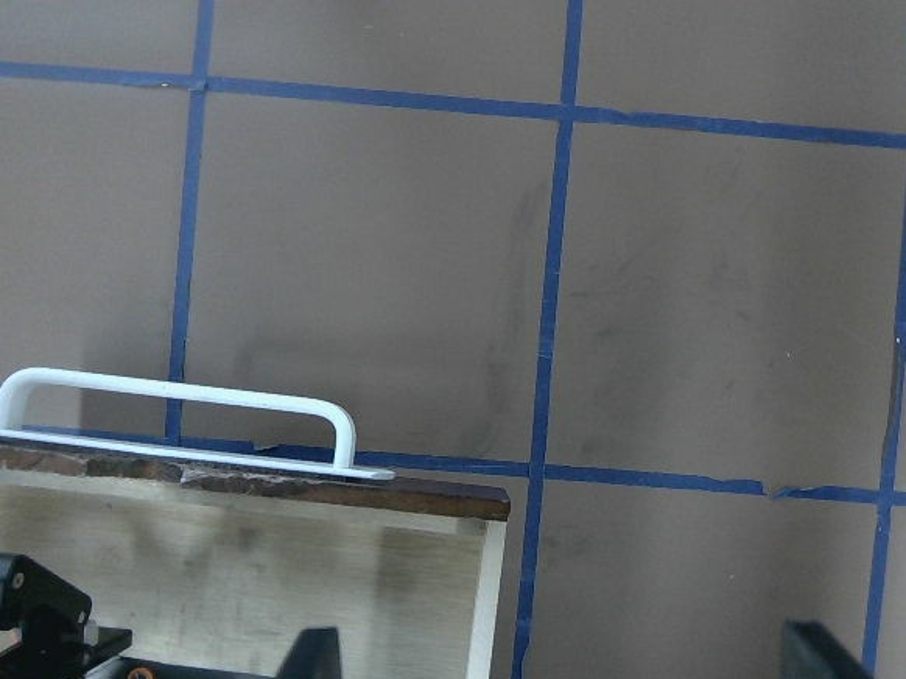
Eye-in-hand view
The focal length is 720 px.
Euclidean distance, fingertips → the handle (m)? Reply in plain English.
Answer:
Right now, the handle is 0.300 m from the gripper tips.
